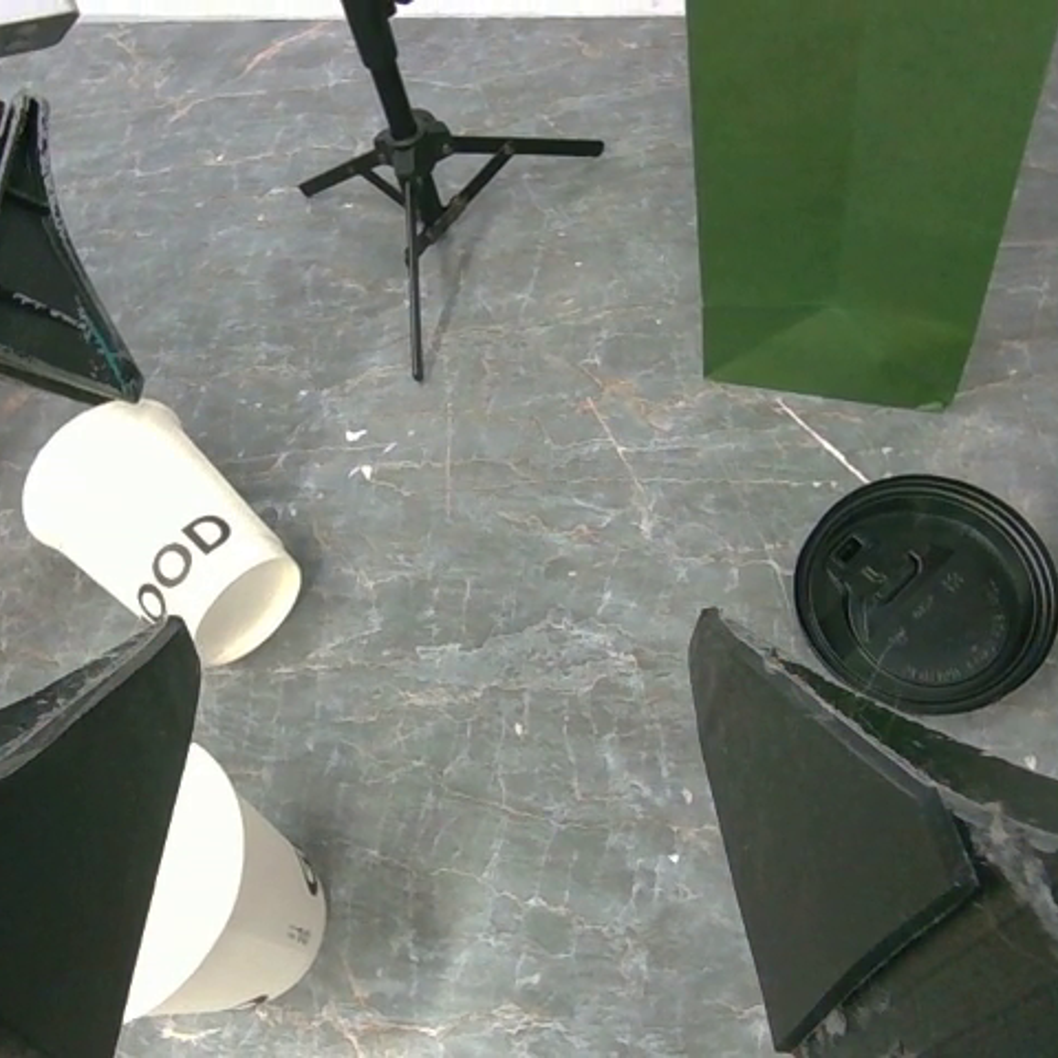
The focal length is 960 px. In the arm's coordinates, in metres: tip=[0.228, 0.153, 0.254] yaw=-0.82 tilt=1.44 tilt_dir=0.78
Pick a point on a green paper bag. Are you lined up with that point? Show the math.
Green paper bag: pixel (862, 98)
Spot straight below the gripper: (609, 911)
Gap right in the picture ≈ 0.122 m
Gap up in the picture ≈ 0.224 m
Picture right, in the arm's axes = (cos(yaw), sin(yaw)) = (cos(-0.82), sin(-0.82)) = (0.682, -0.731)
Picture up, in the arm's axes = (-sin(yaw), cos(yaw)) = (0.731, 0.682)
Move = gap right · picture right + gap up · picture up = 0.122 · (0.682, -0.731) + 0.224 · (0.731, 0.682) = (0.247, 0.064) m
Goal = tip + move = (0.228, 0.153) + (0.247, 0.064) = (0.475, 0.217) m
Distance to move = √(0.247² + 0.064²) = 0.255 m
Lined up (within 0.02 m)? 0.255 ≥ 0.02, so no
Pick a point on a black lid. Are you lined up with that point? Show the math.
Black lid: pixel (926, 583)
Spot straight below the gripper: (609, 911)
Gap right in the picture ≈ 0.135 m
Gap up in the picture ≈ 0.111 m
Picture right, in the arm's axes = (cos(yaw), sin(yaw)) = (cos(-0.82), sin(-0.82)) = (0.682, -0.731)
Picture up, in the arm's axes = (-sin(yaw), cos(yaw)) = (0.731, 0.682)
Move = gap right · picture right + gap up · picture up = 0.135 · (0.682, -0.731) + 0.111 · (0.731, 0.682) = (0.173, -0.023) m
Goal = tip + move = (0.228, 0.153) + (0.173, -0.023) = (0.401, 0.130) m
Distance to move = √(0.173² + (-0.023)²) = 0.175 m
Lined up (within 0.02 m)? 0.175 ≥ 0.02, so no
